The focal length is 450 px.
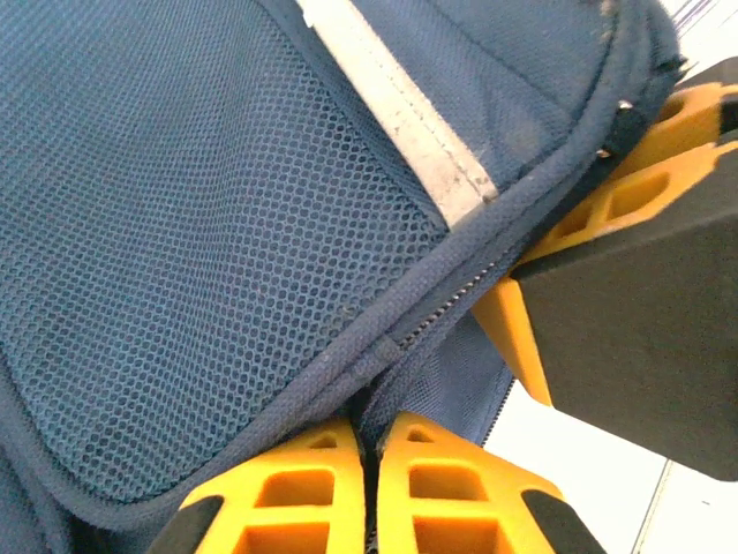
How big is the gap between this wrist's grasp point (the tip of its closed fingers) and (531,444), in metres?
0.193

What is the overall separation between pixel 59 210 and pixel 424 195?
91mm

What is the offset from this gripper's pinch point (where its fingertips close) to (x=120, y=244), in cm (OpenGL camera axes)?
(-5.9, 4.2, -1.1)

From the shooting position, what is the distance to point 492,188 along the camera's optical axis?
70mm

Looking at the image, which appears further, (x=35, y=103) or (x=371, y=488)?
(x=35, y=103)

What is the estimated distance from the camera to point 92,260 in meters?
0.104

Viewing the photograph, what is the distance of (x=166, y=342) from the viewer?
0.298 feet

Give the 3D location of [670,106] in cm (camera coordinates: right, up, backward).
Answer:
(5.2, 2.9, -7.6)

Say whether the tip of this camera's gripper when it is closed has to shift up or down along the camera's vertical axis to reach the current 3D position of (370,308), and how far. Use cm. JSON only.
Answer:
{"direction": "up", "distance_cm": 2.9}

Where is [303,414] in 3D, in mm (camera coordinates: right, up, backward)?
(-10, -23, -76)

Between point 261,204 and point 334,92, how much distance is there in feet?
0.086

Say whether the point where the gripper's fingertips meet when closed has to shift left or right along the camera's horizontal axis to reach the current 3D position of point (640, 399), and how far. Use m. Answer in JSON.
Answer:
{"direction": "right", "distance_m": 0.041}

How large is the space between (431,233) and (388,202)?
1.0cm

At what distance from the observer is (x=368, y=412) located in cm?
8.3

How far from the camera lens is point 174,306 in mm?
94

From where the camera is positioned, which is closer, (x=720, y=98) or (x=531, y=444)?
(x=720, y=98)

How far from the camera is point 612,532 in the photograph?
0.243m

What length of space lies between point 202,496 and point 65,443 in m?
0.043

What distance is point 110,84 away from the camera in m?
0.121

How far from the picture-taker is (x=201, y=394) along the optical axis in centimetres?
8.2

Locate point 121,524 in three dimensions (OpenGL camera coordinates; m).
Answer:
(-0.044, -0.045, -0.081)

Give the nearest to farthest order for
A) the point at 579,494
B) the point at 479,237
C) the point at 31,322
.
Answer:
1. the point at 479,237
2. the point at 31,322
3. the point at 579,494

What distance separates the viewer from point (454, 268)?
0.070 m

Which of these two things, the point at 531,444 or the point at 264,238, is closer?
the point at 264,238

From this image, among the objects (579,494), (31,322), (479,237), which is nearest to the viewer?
(479,237)

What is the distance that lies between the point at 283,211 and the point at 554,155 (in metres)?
0.047

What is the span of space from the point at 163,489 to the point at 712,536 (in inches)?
12.15
